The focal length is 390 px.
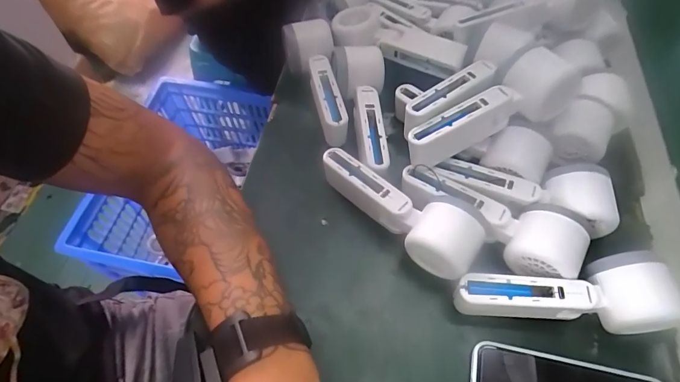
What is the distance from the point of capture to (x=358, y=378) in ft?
1.05

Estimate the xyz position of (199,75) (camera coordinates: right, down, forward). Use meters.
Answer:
(-0.342, -0.282, 0.954)

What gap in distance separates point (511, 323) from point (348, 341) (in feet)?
0.46

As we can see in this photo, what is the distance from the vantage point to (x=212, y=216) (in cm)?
31.0

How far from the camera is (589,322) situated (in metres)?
0.34

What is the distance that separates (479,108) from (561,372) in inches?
9.03

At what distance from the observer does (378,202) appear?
0.36 meters

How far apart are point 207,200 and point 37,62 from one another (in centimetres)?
14.6

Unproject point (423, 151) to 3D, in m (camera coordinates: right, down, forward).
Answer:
(0.077, -0.036, 0.360)

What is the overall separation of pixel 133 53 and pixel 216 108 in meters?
0.76

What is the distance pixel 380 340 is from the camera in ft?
1.09

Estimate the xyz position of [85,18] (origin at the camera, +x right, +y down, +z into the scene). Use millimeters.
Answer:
(-940, -635, 1447)

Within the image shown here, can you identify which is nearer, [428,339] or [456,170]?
[428,339]

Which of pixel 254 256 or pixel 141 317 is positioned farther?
pixel 141 317

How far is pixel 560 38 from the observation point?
0.43m

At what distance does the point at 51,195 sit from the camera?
1.22 meters

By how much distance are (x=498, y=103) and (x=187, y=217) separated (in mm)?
285

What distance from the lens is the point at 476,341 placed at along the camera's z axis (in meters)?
0.33

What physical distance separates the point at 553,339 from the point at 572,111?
207 mm

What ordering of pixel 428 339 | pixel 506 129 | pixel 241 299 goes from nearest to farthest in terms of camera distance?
pixel 241 299 < pixel 428 339 < pixel 506 129

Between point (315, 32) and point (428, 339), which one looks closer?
point (428, 339)

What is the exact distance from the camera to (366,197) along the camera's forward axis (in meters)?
0.37

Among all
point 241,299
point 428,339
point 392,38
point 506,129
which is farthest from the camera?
point 392,38
